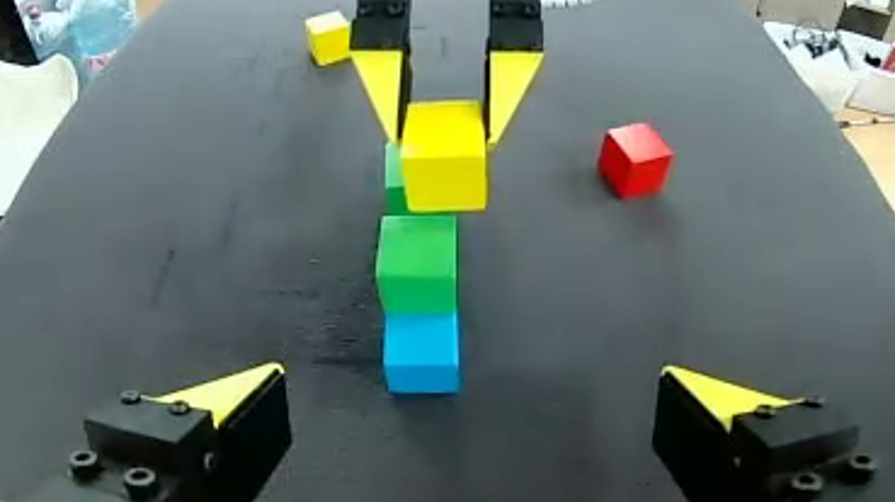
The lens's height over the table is 21.9 cm.
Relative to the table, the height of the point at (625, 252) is 0.0 cm.
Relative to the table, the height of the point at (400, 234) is 5.8 cm.
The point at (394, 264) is 5.8 cm above the table.
